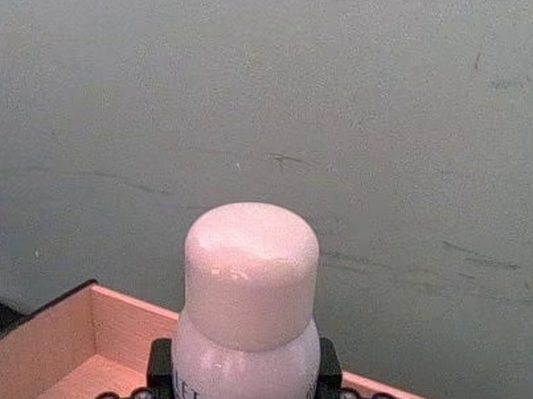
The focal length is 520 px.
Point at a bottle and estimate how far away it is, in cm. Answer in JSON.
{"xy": [245, 348], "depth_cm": 12.6}
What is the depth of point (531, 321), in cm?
28.2
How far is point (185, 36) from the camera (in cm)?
35.2
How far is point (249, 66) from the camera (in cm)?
33.2
